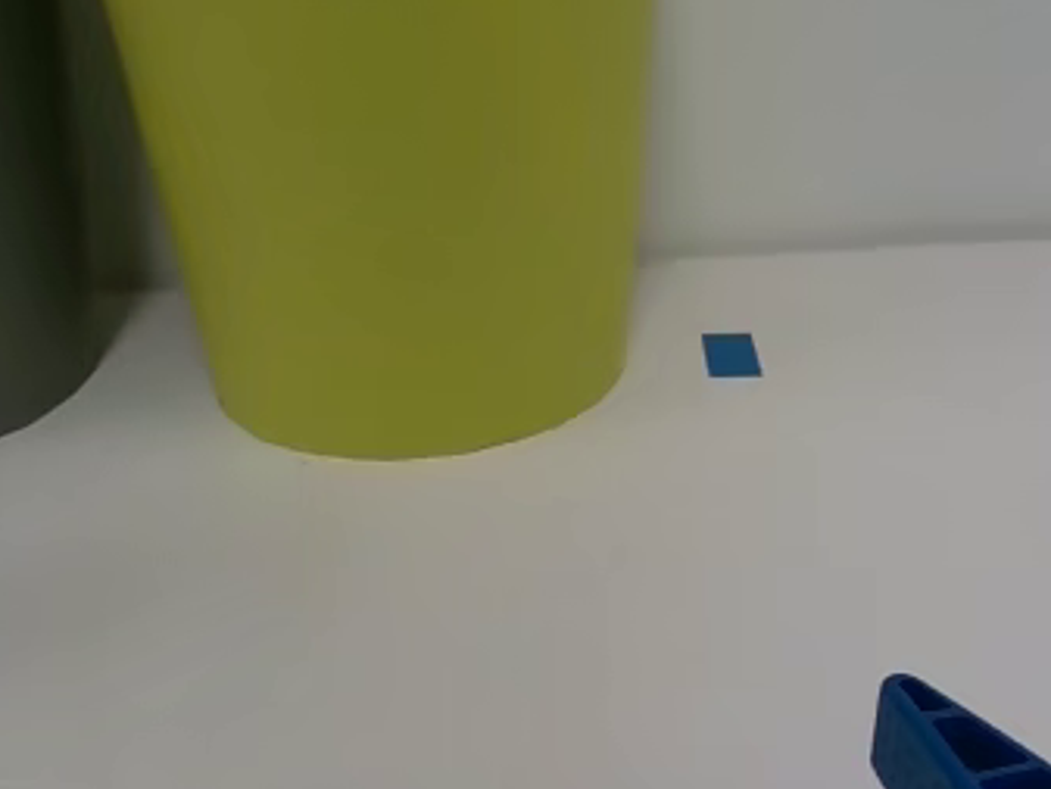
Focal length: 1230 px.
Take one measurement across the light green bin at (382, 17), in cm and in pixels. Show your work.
True size ≈ 16.3 cm
Edges: (128, 75), (650, 39)
Apparent size = √((650 − 128)² + (75 − 39)²) = 523 px
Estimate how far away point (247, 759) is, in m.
0.28
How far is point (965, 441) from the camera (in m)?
0.38
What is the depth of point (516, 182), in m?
0.37
